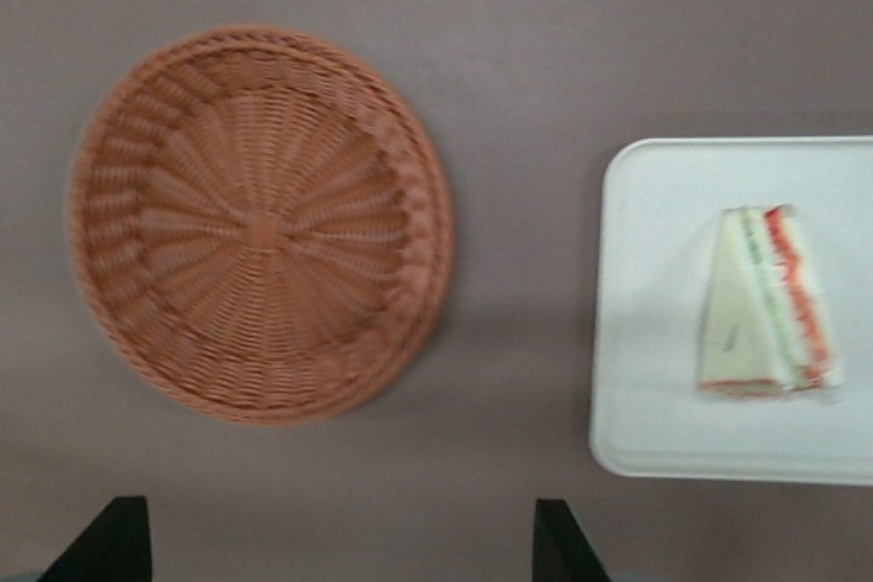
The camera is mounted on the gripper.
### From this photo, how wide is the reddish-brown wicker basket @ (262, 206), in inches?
11.3

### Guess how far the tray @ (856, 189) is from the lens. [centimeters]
47.6

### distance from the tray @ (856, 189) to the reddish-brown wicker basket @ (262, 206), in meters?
0.445

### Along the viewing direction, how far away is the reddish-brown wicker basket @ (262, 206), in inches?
20.3

